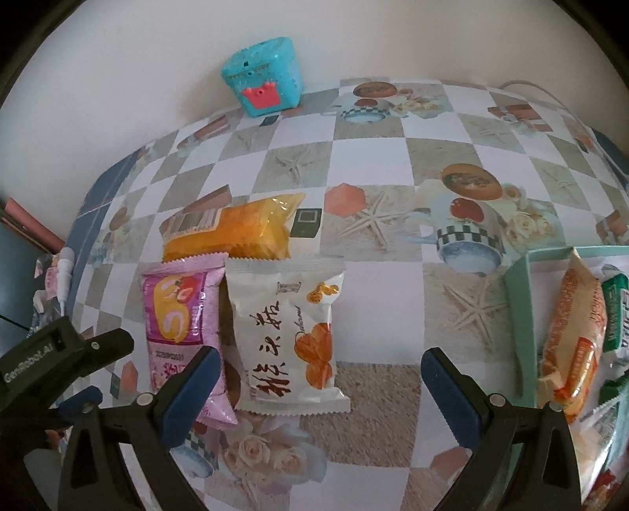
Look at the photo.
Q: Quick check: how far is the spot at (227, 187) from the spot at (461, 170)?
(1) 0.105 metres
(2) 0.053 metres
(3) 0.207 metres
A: 3
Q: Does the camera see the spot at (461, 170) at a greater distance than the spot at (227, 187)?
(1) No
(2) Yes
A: 1
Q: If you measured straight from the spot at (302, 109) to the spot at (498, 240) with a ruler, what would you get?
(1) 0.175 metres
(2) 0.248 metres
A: 2
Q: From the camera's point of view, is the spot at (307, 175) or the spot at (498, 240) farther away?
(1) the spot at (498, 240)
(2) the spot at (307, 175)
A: 2
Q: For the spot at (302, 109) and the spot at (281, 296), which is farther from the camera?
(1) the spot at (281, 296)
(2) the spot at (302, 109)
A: 2
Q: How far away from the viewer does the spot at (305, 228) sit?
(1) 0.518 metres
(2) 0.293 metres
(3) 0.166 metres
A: 3
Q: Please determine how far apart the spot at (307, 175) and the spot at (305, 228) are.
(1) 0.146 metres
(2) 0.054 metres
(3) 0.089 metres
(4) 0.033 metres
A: 2
